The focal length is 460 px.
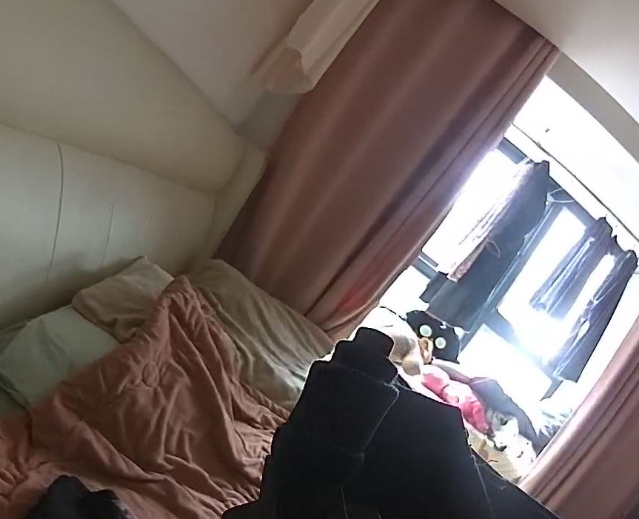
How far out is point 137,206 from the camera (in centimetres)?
109.5

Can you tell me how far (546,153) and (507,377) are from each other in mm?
1437

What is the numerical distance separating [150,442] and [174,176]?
837mm

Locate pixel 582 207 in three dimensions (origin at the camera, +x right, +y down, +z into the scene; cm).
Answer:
(162.4, -39.1, 249.1)

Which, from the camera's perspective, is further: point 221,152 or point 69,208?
point 221,152

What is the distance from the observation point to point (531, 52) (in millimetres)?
1765

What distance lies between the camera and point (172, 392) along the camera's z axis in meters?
0.810

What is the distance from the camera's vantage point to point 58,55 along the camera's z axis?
0.587 metres

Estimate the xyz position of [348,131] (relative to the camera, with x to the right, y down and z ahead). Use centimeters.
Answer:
(12.3, -54.3, 186.5)

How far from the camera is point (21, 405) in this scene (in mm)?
634

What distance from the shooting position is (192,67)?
1.130 m

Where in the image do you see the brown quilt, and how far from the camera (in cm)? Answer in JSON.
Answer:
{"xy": [146, 413], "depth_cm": 72.4}

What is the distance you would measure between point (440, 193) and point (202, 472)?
1.466 metres

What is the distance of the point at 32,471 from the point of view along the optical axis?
0.511 m

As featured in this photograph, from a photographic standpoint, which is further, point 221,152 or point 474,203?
point 474,203

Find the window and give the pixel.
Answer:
(543, 258)

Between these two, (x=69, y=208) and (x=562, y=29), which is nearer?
(x=69, y=208)

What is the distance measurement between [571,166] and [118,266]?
2.440 m

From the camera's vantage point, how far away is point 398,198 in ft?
6.177
